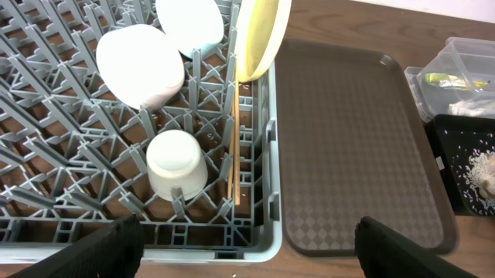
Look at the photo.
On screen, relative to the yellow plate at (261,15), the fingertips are lower.
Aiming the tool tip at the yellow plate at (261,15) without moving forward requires 2 cm to the right and 7 cm up.
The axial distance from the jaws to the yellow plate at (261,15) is 37 cm.
